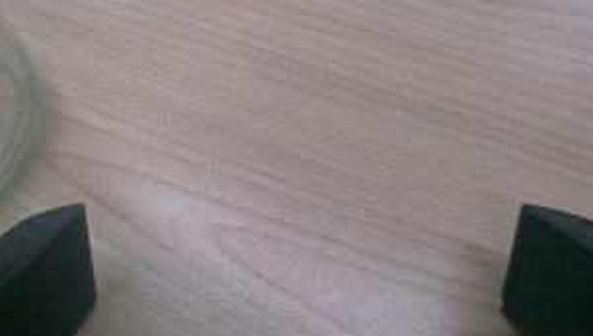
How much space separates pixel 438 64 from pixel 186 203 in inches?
3.37

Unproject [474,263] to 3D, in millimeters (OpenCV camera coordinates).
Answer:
(42, 23, 105)

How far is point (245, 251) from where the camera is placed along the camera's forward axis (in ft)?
0.34

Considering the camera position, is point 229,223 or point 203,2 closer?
point 229,223

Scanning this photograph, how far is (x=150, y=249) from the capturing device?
101 mm

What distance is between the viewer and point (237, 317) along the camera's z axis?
0.310 feet

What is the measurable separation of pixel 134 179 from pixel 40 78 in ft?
0.15

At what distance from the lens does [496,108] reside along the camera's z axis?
12.9 centimetres

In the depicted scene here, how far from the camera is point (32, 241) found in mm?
64

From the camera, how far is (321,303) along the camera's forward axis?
98mm

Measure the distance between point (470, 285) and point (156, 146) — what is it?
86 millimetres

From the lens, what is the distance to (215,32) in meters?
0.14

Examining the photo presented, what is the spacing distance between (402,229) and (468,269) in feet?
0.06

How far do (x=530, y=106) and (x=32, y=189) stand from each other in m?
0.14

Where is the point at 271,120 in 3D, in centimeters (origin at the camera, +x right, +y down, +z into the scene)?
(-0.7, -1.3, 12.1)

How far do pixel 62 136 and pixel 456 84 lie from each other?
0.372ft

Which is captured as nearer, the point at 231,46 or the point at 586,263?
the point at 586,263

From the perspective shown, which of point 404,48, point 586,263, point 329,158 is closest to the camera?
point 586,263

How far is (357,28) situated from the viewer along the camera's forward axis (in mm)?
141

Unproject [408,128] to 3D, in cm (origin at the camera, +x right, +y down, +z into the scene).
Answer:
(3.1, -1.1, 12.3)

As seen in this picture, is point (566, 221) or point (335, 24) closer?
point (566, 221)

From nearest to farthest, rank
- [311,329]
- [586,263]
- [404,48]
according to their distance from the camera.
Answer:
[586,263], [311,329], [404,48]

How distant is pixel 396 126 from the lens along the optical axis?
123 mm
